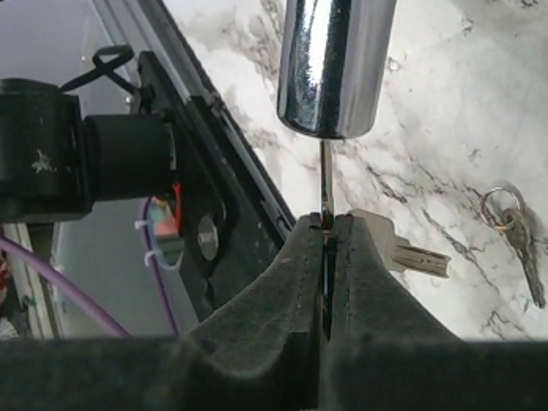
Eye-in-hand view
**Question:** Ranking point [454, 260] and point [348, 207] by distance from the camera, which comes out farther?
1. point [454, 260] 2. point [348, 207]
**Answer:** 2.

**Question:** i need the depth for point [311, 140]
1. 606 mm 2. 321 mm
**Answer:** 2.

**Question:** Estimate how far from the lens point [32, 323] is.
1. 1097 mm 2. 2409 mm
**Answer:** 2.

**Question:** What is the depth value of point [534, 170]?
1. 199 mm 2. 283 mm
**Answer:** 1.

